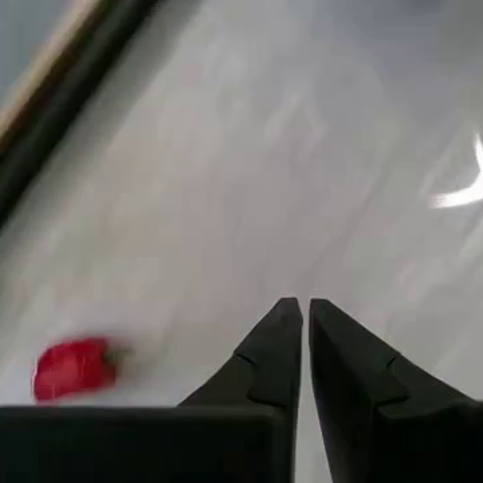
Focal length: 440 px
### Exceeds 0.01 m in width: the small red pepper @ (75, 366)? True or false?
True.

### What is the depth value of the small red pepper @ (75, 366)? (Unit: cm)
About 18.8 cm.

